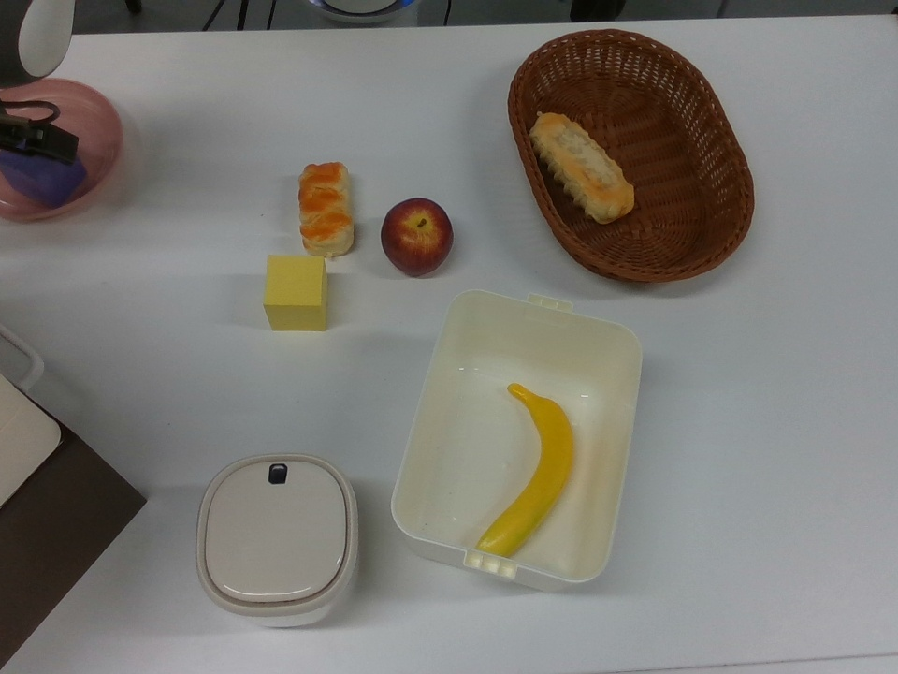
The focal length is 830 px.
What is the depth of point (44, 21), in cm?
61.9
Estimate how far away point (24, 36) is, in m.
0.610
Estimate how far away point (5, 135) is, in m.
0.798
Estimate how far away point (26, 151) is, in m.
0.842
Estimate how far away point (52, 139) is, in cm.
82.3
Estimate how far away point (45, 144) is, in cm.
81.2
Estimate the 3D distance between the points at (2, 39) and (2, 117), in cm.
20.6
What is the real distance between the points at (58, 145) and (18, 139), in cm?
3.6
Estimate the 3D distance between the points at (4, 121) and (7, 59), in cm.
19.7
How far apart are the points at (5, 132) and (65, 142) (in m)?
0.068
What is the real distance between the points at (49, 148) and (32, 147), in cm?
4.0
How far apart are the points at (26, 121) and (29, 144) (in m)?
0.024
